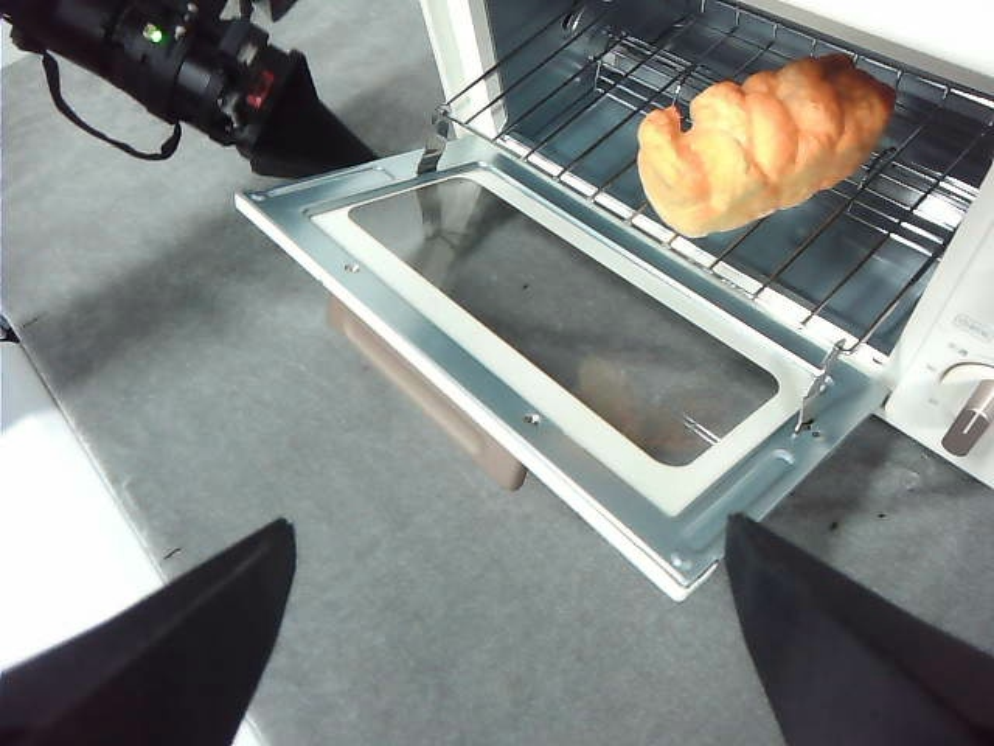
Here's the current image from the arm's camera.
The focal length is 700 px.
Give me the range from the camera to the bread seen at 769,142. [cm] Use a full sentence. The bread seen at 769,142 sits 29.1 centimetres from the camera.
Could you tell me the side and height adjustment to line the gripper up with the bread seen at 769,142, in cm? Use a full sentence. The planar move that aligns the end effector with the bread seen at 769,142 is 10.7 centimetres right and 5.5 centimetres up.
